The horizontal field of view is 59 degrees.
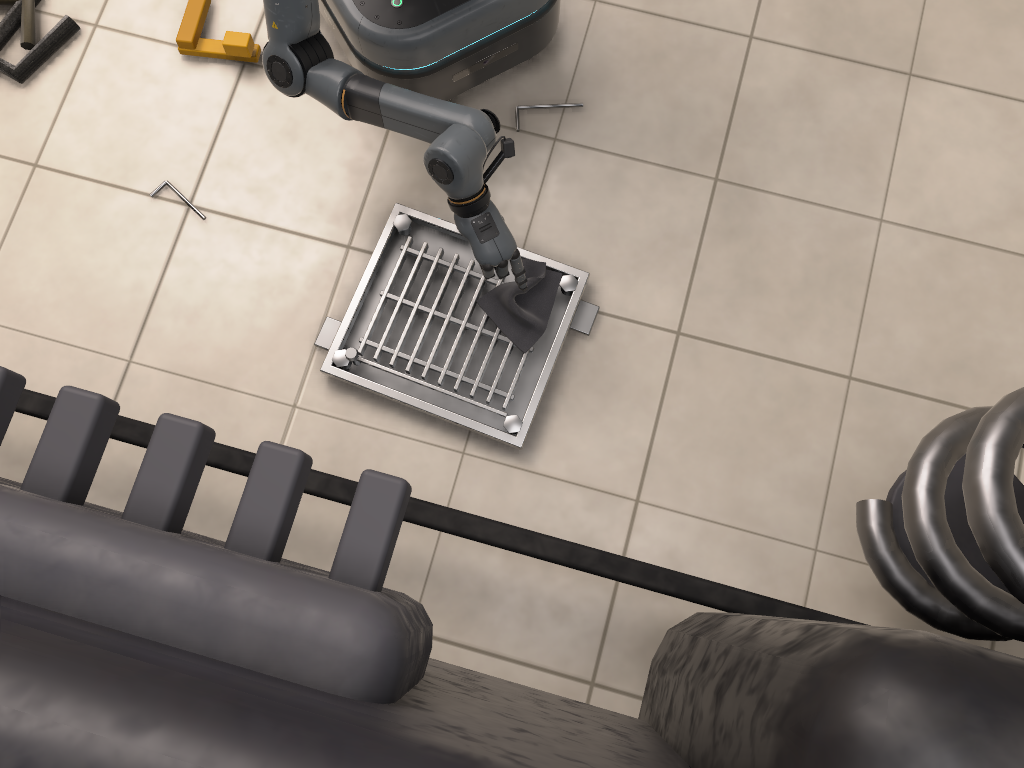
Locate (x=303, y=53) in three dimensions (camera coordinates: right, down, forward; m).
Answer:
(-0.326, -0.516, 1.400)

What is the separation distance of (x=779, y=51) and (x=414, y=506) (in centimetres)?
115.7

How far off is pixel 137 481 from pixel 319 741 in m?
0.40

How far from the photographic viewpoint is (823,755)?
0.64 m

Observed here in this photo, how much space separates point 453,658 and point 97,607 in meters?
0.84

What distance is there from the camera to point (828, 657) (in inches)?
27.43

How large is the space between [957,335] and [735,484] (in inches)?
19.83

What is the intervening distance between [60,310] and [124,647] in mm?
1169

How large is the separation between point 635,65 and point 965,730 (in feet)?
4.78

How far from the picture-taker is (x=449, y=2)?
1.53 m

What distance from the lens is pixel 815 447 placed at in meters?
1.60

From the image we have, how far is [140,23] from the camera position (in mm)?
1812

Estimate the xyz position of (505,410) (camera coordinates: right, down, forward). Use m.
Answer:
(-0.012, 0.047, 1.596)

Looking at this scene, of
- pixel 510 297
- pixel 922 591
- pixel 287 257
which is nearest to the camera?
pixel 922 591

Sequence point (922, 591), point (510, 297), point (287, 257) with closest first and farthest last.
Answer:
point (922, 591)
point (510, 297)
point (287, 257)

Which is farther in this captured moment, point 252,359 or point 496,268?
point 252,359

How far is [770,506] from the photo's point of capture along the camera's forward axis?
1.58 metres

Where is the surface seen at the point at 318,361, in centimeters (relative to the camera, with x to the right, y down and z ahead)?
(-35.6, -4.1, 164.8)

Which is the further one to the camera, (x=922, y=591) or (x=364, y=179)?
(x=364, y=179)

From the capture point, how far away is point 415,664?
2.958ft

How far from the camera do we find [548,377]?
1599 millimetres

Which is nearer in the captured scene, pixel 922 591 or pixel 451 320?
pixel 922 591

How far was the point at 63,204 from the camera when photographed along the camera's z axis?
5.654 ft
